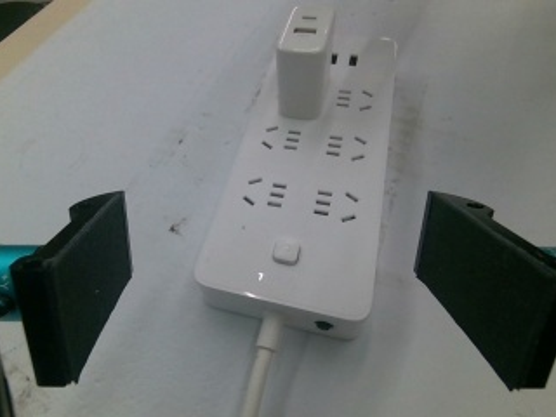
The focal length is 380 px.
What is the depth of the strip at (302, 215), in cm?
20.2
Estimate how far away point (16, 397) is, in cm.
19.0
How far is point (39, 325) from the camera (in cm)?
7.1
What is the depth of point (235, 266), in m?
0.186
